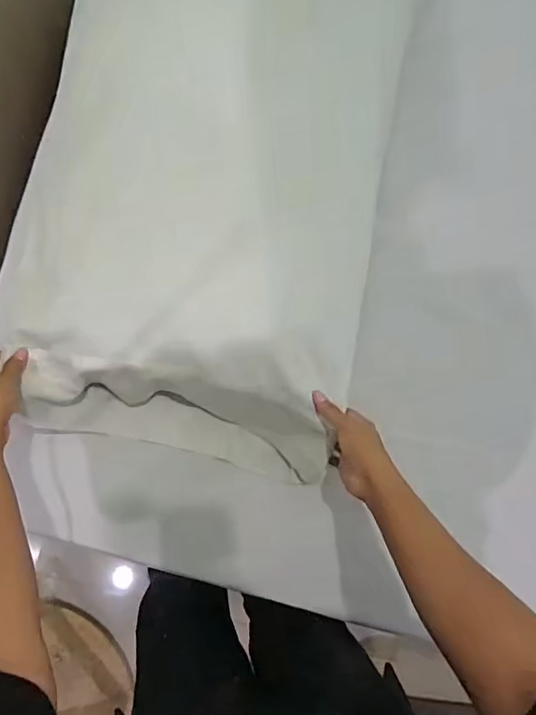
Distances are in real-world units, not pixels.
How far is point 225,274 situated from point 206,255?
28 mm

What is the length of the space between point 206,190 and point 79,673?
1151 mm

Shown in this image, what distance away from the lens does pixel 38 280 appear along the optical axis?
54.8 cm

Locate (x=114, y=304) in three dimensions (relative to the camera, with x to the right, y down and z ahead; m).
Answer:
(-0.163, -0.056, 0.531)

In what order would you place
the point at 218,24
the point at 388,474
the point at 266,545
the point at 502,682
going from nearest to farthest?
the point at 502,682
the point at 388,474
the point at 218,24
the point at 266,545

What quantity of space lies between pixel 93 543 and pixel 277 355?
0.35 meters

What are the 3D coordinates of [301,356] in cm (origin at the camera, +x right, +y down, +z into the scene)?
(3.5, 0.0, 59.2)

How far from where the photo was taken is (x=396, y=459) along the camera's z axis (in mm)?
894

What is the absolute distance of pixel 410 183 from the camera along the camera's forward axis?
2.807 feet

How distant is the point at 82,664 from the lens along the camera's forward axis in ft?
3.74

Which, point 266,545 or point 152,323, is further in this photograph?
point 266,545

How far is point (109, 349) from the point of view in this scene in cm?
53.6

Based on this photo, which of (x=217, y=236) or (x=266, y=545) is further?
(x=266, y=545)

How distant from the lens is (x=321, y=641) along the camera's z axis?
83.5 cm

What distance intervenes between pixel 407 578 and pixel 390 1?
687 millimetres

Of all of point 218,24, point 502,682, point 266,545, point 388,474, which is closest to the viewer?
point 502,682

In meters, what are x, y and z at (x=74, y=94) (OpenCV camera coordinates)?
(-0.229, -0.309, 0.600)

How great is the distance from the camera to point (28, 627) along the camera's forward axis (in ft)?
1.09

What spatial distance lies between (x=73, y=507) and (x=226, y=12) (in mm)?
619

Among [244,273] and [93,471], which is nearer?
[244,273]

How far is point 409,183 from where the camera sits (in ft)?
2.81

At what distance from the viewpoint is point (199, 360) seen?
56.7 centimetres

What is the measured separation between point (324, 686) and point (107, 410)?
22.48 inches
